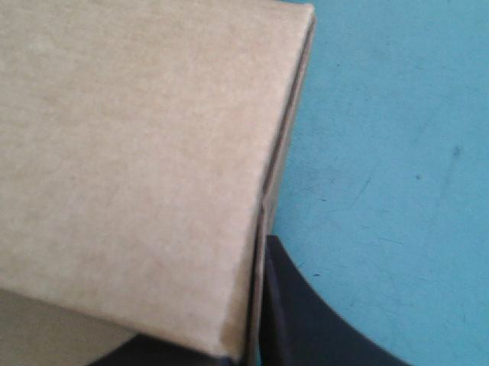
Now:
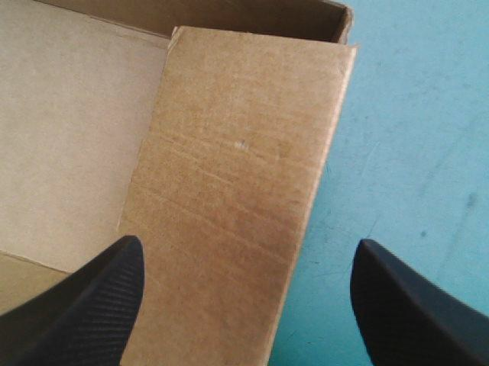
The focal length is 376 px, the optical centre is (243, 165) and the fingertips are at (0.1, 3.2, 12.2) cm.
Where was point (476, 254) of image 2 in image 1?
[466, 194]
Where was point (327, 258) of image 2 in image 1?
[333, 196]
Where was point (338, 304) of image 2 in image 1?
[344, 238]
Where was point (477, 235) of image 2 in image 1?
[465, 178]
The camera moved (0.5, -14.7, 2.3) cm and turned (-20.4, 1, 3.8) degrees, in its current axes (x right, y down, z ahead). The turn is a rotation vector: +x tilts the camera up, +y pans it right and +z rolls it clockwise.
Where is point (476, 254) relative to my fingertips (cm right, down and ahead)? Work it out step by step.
In image 1: (466, 194)
Lens distortion: small
Corrected for the turn = (466, 194) rotated by (20.4, -1, -3.8) degrees = (464, 42)
Disparity in y = 42 - 254 = -212 px
Pixels from centre = 42 - 165 = -123 px
Depth = (focal length × move down - pixels from centre × move ahead) / disparity = (376 × (-14.7) - (-123) × 2.3) / (-212) = (-5527.2 - (-282.9)) / (-212) = -5244.3 / (-212) = 24.7 cm
Right of the camera ≈ 15.0 cm
Down from the camera ≈ 5.8 cm
From the fingertips = (right, down, depth) - fingertips = (15.0, 5.8, 24.7) - (0.1, 3.2, 12.2) = (14.9, 2.6, 12.5) cm
Between the fingers? no
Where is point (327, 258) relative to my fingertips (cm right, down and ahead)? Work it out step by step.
In image 1: (333, 196)
Lens distortion: small
Corrected for the turn = (333, 196) rotated by (20.4, -1, -3.8) degrees = (327, 53)
Disparity in y = 53 - 258 = -205 px
Pixels from centre = 53 - 165 = -112 px
Depth = (focal length × move down - pixels from centre × move ahead) / disparity = (376 × (-14.7) - (-112) × 2.3) / (-205) = (-5527.2 - (-257.6)) / (-205) = -5269.6 / (-205) = 25.7 cm
Right of the camera = (x - centre x) × depth / focal length = (327 - 243) × 25.7 / 376 = 5.7 cm
Down from the camera = (y - centre y) × depth / focal length = (258 - 165) × 25.7 / 376 = 6.4 cm
From the fingertips = (right, down, depth) - fingertips = (5.7, 6.4, 25.7) - (0.1, 3.2, 12.2) = (5.6, 3.2, 13.5) cm
Between the fingers? no
